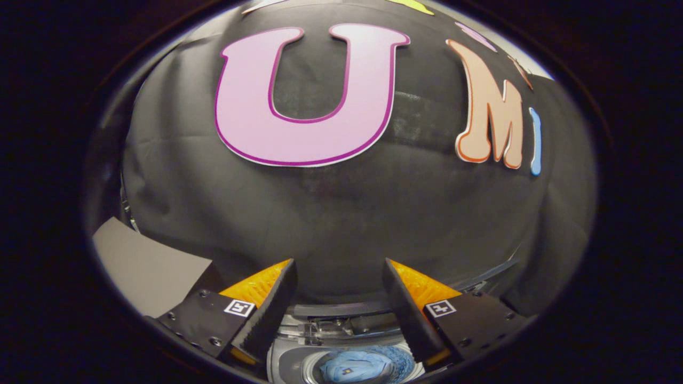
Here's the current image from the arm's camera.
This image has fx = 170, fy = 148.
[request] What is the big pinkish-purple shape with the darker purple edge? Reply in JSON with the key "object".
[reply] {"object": "letter U cutout"}
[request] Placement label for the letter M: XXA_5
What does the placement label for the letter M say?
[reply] XXA_5
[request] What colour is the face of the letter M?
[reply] Peach-orange
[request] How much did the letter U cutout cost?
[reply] Can't tell from the photo
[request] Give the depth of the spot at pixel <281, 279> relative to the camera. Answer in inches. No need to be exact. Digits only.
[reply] 4
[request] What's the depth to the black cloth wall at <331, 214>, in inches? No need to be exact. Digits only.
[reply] 10
